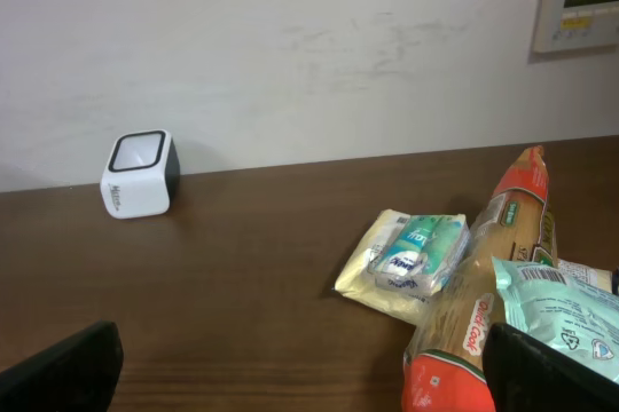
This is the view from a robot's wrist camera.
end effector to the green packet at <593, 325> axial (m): 0.084
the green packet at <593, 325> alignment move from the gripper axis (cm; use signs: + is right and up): (15.8, -7.2)
